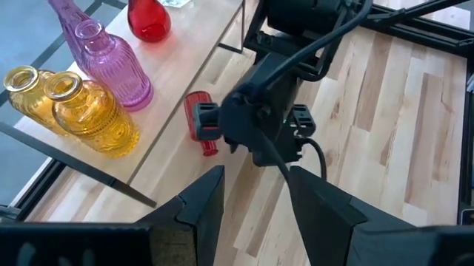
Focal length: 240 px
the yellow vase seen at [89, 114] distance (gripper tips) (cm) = 21.8
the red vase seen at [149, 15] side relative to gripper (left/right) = left
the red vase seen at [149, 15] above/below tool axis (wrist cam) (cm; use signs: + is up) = +10.5
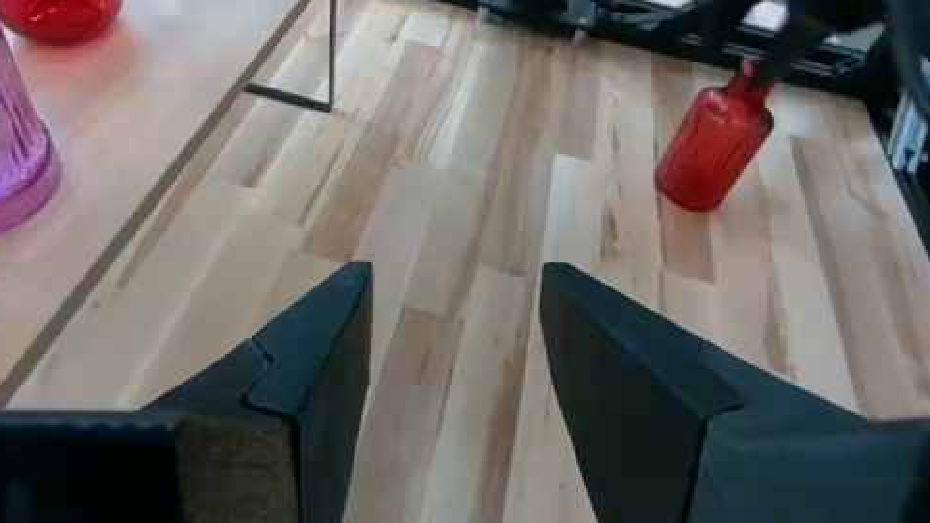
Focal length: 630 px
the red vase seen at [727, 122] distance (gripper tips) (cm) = 42.4
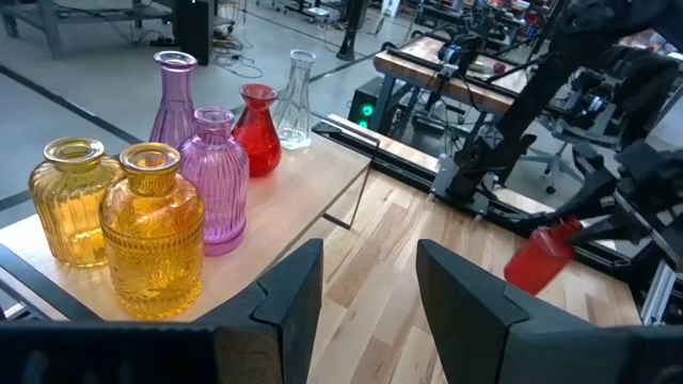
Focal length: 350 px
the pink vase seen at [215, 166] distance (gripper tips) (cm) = 20.6
